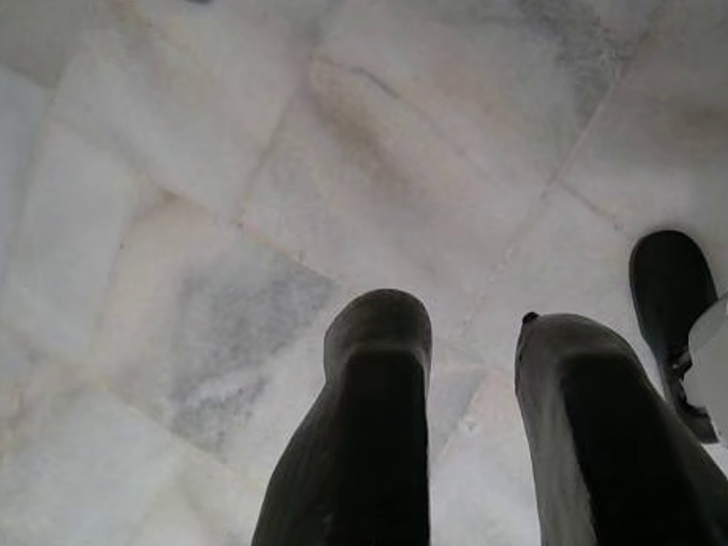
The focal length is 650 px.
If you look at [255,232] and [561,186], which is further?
[255,232]

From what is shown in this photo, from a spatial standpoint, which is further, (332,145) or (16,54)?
(16,54)

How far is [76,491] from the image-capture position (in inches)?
33.16

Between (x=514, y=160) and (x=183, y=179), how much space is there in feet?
1.215

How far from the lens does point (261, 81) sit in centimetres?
69.9

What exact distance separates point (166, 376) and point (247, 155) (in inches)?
10.94

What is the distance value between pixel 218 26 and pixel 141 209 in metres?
0.226

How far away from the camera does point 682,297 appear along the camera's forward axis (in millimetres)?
542

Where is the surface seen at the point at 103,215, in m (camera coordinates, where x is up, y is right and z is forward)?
(0.069, -0.307, 0.785)

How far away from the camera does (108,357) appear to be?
803 mm

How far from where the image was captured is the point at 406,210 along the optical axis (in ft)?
2.172

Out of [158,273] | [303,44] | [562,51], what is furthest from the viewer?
[158,273]

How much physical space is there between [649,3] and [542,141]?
158 mm

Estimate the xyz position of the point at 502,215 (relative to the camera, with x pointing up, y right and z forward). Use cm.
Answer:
(5.8, 13.9, 63.1)

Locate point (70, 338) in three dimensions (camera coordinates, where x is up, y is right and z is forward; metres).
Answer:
(-0.080, -0.359, 0.820)

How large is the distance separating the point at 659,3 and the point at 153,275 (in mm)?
608

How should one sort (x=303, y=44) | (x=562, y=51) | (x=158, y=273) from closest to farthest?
(x=562, y=51) < (x=303, y=44) < (x=158, y=273)

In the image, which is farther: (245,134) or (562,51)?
(245,134)

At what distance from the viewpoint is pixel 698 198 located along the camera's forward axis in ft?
1.881

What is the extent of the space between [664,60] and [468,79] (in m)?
0.184

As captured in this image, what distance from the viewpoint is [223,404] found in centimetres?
75.4

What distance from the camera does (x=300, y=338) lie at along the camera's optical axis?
2.341 ft

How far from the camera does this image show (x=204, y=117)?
0.725m
